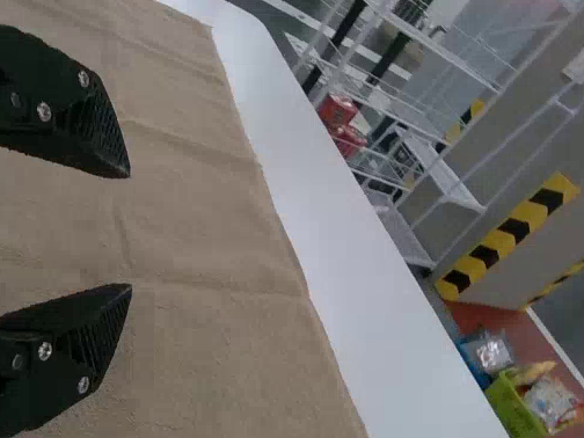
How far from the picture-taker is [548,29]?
2085mm

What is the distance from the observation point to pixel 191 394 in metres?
0.27

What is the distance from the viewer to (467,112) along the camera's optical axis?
247.1cm

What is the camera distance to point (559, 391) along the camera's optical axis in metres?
1.67

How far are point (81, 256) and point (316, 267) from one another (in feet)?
0.71

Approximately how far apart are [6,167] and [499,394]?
1.87m

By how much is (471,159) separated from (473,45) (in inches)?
22.54

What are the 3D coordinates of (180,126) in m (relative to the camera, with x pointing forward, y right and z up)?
(0.485, -0.119, 0.098)

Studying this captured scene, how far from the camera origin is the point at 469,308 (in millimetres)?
2417

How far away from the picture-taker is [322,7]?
7.07 m

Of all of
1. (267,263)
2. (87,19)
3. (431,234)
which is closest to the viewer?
(267,263)

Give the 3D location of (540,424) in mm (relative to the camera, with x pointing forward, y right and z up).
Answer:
(1591, 880, -731)

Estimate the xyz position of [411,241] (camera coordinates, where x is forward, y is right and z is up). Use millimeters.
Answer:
(2397, 628, -119)

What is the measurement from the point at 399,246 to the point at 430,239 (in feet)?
0.74

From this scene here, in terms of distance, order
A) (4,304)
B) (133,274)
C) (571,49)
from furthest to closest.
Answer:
(571,49) → (133,274) → (4,304)

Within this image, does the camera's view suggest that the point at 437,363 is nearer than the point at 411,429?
No

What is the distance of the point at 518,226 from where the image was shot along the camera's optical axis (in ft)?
6.87

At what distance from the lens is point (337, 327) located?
0.39 metres

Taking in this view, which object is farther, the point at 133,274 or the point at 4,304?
the point at 133,274

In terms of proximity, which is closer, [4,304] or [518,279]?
[4,304]

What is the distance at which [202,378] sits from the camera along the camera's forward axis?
27.7 cm

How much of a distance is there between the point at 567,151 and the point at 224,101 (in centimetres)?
186.1

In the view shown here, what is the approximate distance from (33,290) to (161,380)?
0.296 feet
